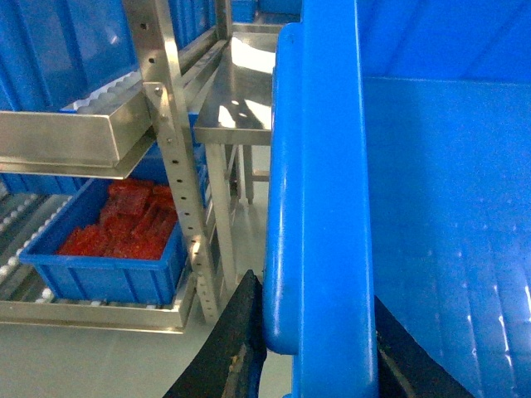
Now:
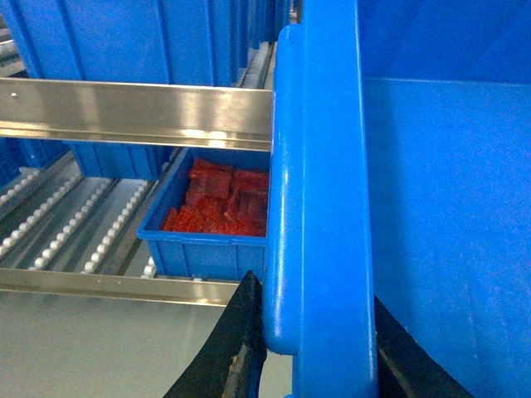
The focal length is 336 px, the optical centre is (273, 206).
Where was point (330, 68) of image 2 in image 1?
moved
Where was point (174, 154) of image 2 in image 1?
hidden
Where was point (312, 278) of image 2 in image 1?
moved
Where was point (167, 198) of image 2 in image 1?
[71, 218]
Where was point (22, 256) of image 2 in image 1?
out of view
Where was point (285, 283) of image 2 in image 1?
moved
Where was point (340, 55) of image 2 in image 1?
moved
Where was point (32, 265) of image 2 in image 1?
out of view
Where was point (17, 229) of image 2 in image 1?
out of view
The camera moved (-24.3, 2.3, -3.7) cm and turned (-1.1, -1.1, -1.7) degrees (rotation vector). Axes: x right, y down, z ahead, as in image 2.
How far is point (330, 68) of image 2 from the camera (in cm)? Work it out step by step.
Same point in image 1: it moved, so can't triangulate
Depth ≈ 8.5 cm
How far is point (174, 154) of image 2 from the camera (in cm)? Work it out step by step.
Same point in image 1: hidden, so can't triangulate
Depth ≈ 119.7 cm
